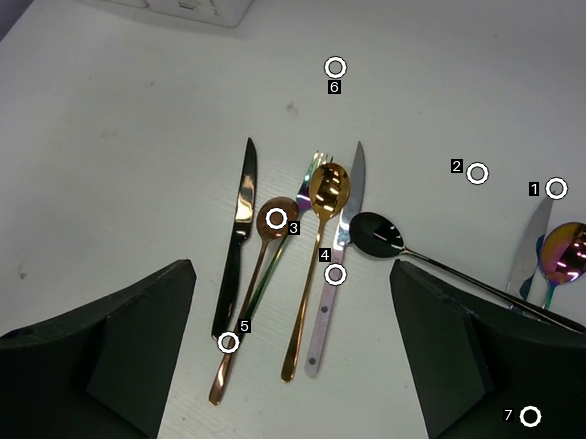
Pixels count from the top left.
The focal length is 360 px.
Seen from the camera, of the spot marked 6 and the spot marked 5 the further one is the spot marked 6.
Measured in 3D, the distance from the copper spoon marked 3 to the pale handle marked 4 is 8 centimetres.
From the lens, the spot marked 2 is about 35 centimetres away.
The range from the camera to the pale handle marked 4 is 34 centimetres.
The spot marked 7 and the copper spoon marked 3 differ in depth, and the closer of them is the spot marked 7.
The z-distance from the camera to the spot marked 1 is 33 centimetres.
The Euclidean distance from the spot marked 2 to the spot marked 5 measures 29 centimetres.
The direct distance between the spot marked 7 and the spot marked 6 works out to 42 centimetres.
